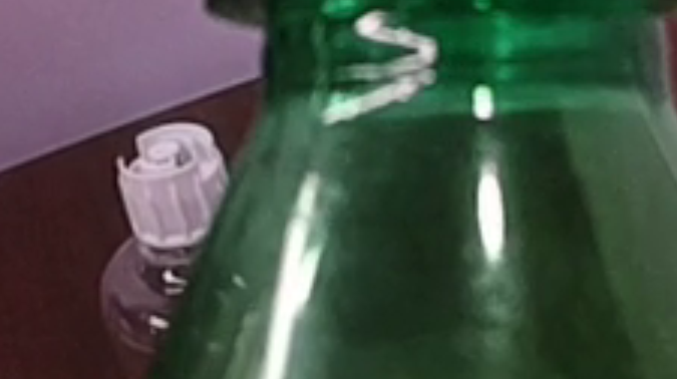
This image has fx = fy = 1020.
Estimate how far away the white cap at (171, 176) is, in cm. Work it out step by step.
Physical size: about 3.9 cm
Endpoints: (171, 124), (171, 248)
Size in the image = 248 - 124 = 124 px
Depth = focal length * physical size / size in the image = 1020 * 3.9 / 124 = 32.1 cm
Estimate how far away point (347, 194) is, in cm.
5.0
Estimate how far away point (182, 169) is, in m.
0.292
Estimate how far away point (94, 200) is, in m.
0.623
